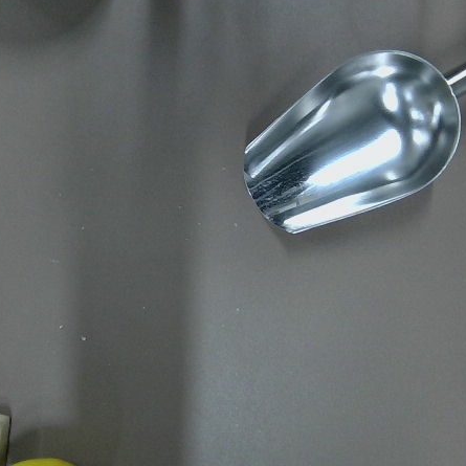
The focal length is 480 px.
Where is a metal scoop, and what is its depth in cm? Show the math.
Location: (369, 136)
Edge pixels: (394, 52), (436, 177)
Apparent span = √((436 - 394)² + (177 - 52)²) = 132 px
Physical span ≈ 8.8 cm
Distance from the camera = focal length × physical span / apparent span = 480 × 8.8 / 132 = 32.0 cm
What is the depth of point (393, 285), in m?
0.36
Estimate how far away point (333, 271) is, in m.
0.36
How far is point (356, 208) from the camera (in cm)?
33.6
